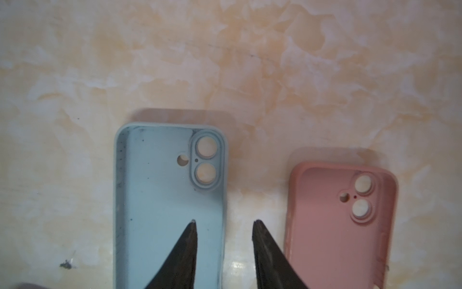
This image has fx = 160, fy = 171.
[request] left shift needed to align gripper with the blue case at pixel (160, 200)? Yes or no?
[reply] yes
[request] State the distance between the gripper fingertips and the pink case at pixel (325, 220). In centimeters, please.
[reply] 8.4 centimeters
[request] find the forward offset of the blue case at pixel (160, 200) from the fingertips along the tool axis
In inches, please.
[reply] 1.0 inches
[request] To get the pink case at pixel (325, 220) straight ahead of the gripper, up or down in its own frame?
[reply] down
